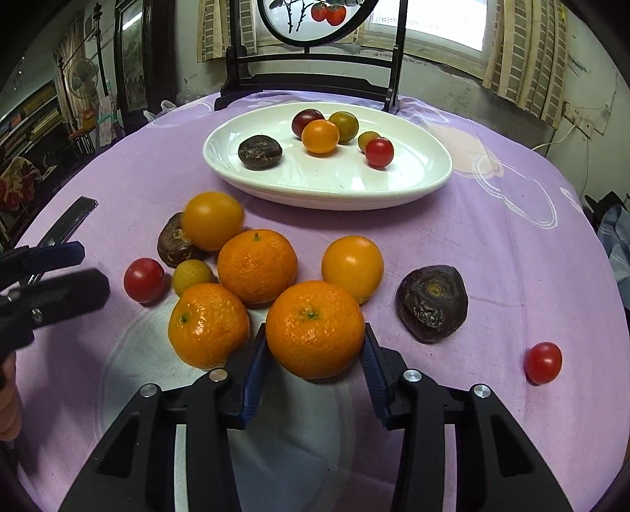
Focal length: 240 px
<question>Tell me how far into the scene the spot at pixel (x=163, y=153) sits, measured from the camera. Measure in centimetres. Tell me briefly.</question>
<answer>The spot at pixel (x=163, y=153) sits 26.4 centimetres from the camera.</answer>
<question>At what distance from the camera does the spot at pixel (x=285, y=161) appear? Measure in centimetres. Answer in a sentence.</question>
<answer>Looking through the camera, the spot at pixel (x=285, y=161) is about 22.8 centimetres away.</answer>
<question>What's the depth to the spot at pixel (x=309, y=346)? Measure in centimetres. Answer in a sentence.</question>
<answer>In camera coordinates, the spot at pixel (x=309, y=346) has a depth of 8.8 centimetres.</answer>
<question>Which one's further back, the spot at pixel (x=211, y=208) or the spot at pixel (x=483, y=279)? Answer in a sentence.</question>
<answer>Checking the spot at pixel (x=211, y=208) against the spot at pixel (x=483, y=279), the farther from the camera turns out to be the spot at pixel (x=483, y=279).</answer>
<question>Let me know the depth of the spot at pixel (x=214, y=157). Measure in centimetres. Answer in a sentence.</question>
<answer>From where the picture was taken, the spot at pixel (x=214, y=157) is about 19.9 centimetres away.</answer>
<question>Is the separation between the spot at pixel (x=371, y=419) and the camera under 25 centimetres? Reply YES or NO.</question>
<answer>YES</answer>
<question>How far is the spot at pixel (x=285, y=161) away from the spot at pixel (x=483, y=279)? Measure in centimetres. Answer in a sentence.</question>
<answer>The distance from the spot at pixel (x=285, y=161) to the spot at pixel (x=483, y=279) is 21.0 centimetres.</answer>
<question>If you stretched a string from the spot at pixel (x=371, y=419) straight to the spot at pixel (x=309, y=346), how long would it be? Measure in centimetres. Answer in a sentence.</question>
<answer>A string stretched from the spot at pixel (x=371, y=419) to the spot at pixel (x=309, y=346) would measure 5.5 centimetres.</answer>
